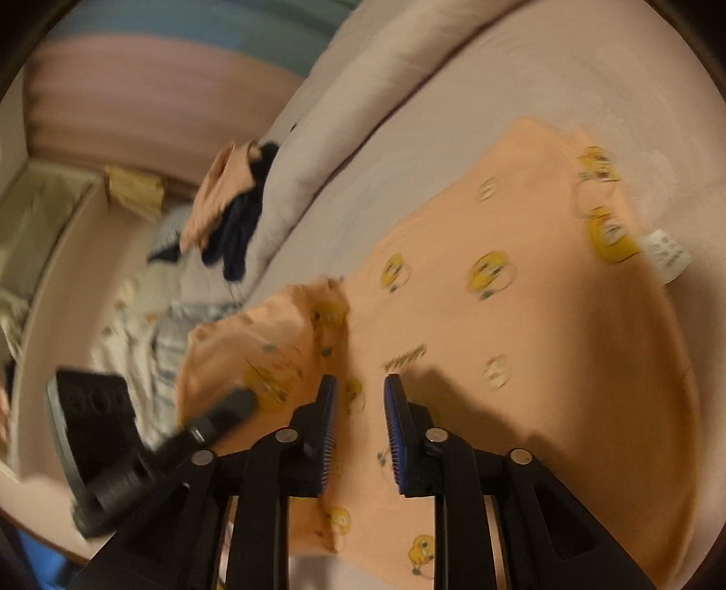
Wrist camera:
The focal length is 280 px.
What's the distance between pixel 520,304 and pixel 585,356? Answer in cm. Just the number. 3.5
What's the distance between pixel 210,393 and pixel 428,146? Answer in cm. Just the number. 22.2
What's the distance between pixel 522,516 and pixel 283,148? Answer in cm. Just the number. 49.2
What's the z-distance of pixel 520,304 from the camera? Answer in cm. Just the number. 10.0
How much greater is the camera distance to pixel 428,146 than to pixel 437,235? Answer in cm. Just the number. 3.4
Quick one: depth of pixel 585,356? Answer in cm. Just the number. 7.3
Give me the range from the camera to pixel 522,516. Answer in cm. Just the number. 4.7
